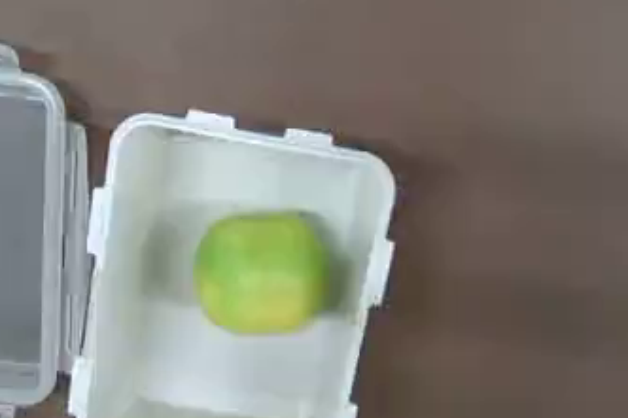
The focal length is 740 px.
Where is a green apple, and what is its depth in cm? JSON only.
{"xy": [263, 263], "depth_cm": 39.9}
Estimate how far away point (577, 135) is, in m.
0.473
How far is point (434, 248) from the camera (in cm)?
49.2
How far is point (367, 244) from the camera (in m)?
0.404
